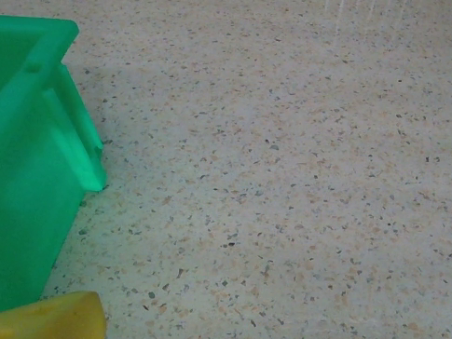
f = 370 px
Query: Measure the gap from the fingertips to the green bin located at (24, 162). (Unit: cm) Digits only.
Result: 11.2
